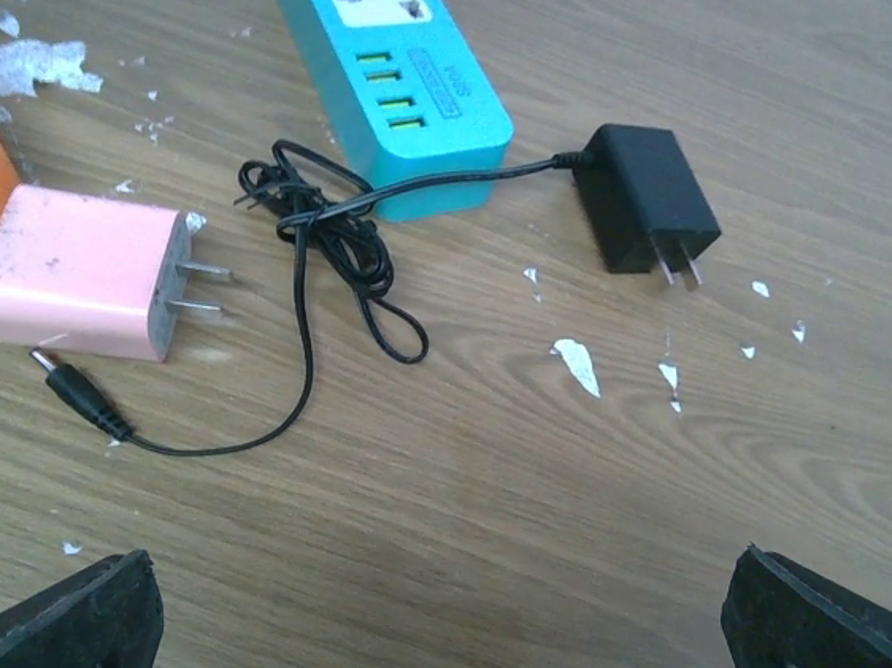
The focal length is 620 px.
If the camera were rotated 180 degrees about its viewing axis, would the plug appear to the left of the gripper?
Yes

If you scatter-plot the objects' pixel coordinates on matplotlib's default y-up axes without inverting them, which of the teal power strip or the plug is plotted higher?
The plug

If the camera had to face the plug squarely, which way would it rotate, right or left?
Right

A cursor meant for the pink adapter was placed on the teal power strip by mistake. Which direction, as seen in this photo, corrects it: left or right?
Left

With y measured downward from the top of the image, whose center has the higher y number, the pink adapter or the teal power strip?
The pink adapter

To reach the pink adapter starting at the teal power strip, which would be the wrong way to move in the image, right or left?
Right

